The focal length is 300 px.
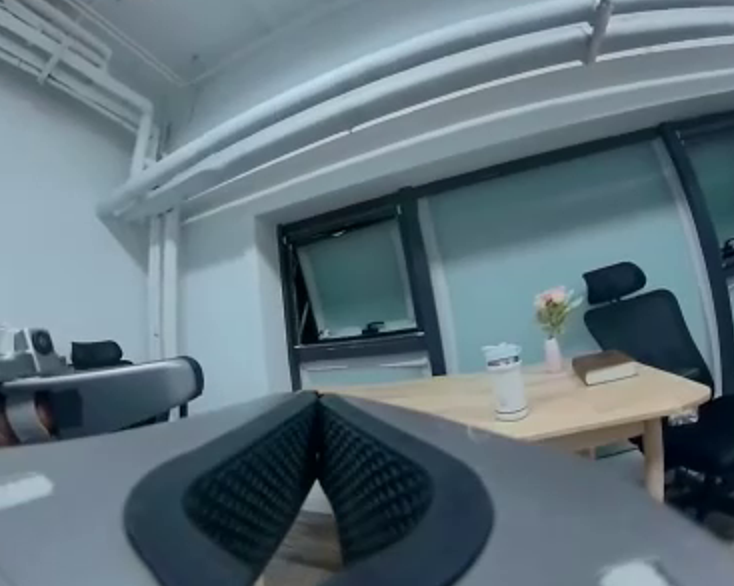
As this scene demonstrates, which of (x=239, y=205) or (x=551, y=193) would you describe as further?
(x=239, y=205)

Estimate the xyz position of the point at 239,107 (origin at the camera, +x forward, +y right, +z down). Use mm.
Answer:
(1777, -894, -1323)

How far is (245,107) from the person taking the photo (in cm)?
176.0

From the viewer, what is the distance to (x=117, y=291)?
1.78 meters

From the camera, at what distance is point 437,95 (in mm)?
1224

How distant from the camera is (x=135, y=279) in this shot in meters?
1.95

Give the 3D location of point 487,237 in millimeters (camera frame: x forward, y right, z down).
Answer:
(1717, 705, -312)

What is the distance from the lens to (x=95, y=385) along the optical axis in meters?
0.11

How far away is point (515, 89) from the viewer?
1.26m

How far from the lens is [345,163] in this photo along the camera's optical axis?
164.1 centimetres

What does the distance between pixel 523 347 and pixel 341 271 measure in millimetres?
1244

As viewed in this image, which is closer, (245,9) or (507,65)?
(507,65)

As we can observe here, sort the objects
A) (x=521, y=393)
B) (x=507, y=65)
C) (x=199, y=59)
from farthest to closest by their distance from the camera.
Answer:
1. (x=199, y=59)
2. (x=507, y=65)
3. (x=521, y=393)

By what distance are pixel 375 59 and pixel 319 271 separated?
146.2 centimetres

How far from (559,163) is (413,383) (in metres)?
1.49

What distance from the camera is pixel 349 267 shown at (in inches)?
82.73

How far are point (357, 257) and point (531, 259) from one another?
3.572 feet

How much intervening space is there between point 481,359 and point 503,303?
0.34m

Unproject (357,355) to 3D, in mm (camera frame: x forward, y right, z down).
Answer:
(1867, -57, 382)

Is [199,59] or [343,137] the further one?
[199,59]

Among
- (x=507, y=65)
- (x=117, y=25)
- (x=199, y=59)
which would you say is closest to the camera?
(x=507, y=65)

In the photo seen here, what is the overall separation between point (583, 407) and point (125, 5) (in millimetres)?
3202

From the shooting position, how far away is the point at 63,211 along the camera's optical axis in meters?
1.38
